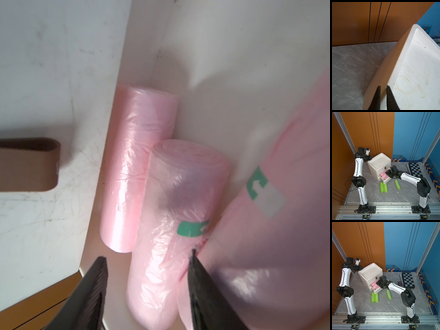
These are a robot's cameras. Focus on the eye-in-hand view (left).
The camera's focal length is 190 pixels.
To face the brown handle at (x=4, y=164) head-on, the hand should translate 5.7 cm left and 5.4 cm up.
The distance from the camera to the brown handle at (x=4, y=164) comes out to 7.4 cm.
